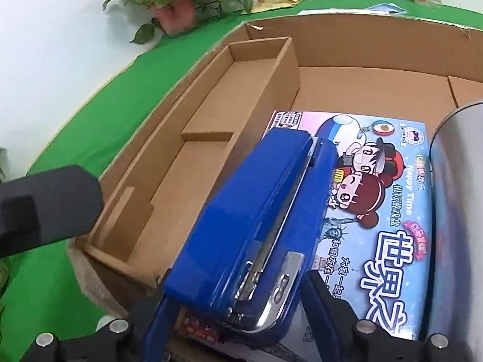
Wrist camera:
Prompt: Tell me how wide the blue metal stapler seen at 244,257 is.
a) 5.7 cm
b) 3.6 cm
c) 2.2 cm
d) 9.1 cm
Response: a)

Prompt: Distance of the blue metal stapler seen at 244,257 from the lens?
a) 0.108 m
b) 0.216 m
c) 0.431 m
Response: a)

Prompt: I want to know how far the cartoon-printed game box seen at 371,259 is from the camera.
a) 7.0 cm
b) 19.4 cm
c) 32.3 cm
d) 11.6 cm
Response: d)

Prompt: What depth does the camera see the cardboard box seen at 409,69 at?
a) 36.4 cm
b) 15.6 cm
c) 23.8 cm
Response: c)

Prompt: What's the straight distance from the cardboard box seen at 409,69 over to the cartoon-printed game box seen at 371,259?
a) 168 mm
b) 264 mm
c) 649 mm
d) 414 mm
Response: b)

